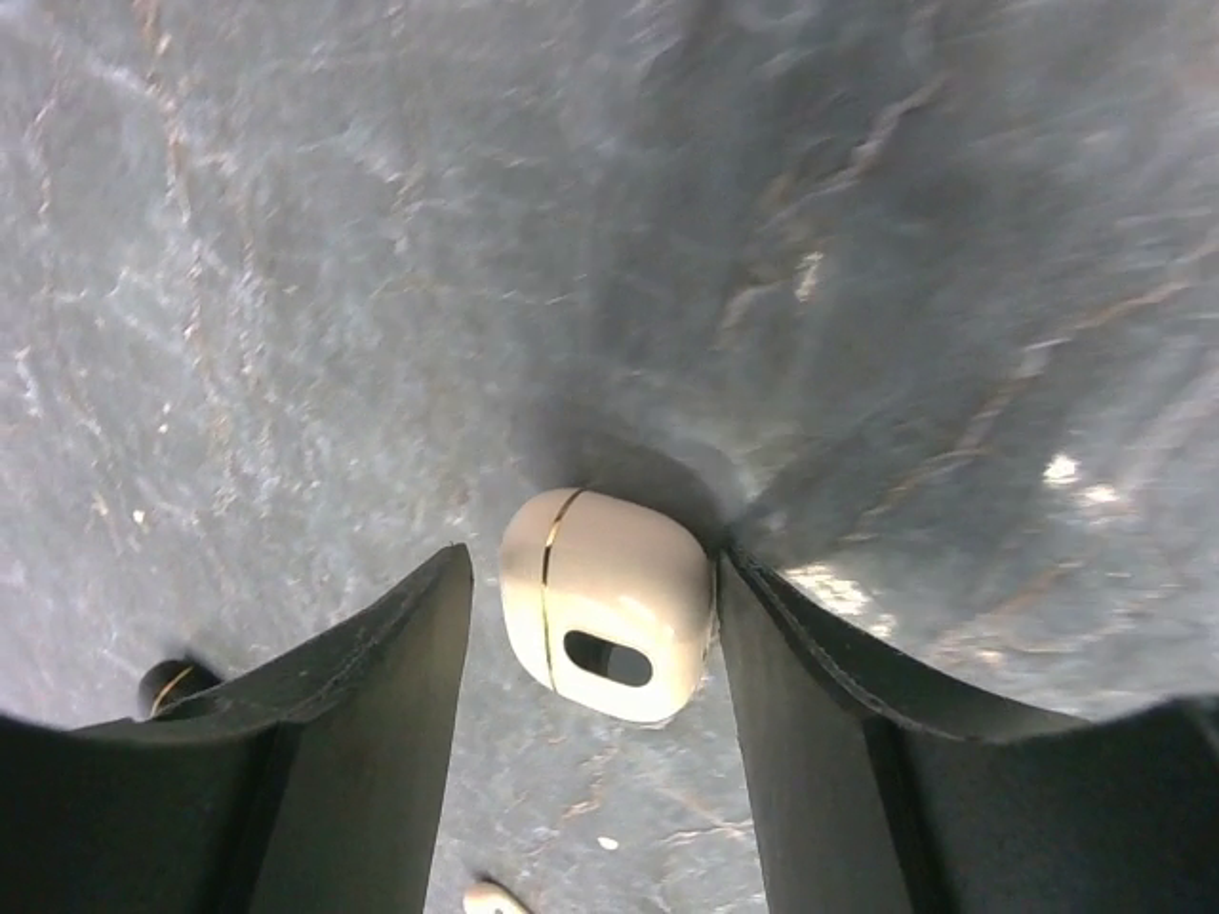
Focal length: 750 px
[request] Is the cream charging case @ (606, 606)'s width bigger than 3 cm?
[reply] yes
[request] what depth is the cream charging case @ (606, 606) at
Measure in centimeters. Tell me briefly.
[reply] The distance from the camera to the cream charging case @ (606, 606) is 13.9 cm.
